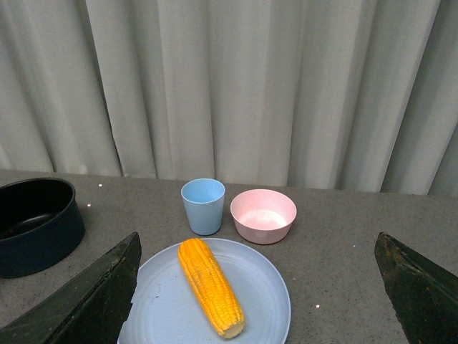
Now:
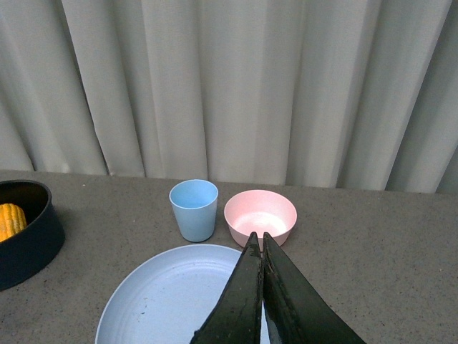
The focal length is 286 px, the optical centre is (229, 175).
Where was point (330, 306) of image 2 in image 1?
[326, 291]
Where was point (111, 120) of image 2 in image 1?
[127, 125]
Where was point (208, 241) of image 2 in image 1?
[215, 235]
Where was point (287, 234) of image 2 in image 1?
[287, 229]
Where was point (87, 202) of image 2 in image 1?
[104, 200]
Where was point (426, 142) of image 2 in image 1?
[417, 146]
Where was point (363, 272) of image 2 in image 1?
[357, 263]
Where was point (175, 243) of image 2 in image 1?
[185, 236]
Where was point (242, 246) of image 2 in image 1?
[246, 240]
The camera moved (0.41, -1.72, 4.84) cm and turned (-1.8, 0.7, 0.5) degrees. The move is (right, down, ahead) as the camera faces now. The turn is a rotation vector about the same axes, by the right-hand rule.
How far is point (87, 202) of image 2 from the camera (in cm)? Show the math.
Same point in image 1: (104, 200)
Lens distortion: small
With the camera's turn undone = (104, 200) rotated by (1.8, -0.7, -0.5) degrees = (100, 192)
Disparity in x = 100 - 87 = 13 px
Pixels from centre = 100 - 229 = -129 px
Depth = (focal length * move right - pixels from centre * move ahead) / disparity = (286 * 0.41 - (-129) * 4.84) / 13 = (117.26 - (-624.36)) / 13 = 741.62 / 13 = 57.0 cm
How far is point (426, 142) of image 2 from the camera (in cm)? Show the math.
Same point in image 1: (417, 146)
Lens distortion: small
With the camera's turn undone = (417, 146) rotated by (1.8, -0.7, -0.5) degrees = (412, 136)
Disparity in x = 412 - 426 = -14 px
Pixels from centre = 412 - 229 = 183 px
Depth = (focal length * move right - pixels from centre * move ahead) / disparity = (286 * 0.41 - 183 * 4.84) / (-14) = (117.26 - 885.72) / (-14) = -768.46 / (-14) = 54.9 cm
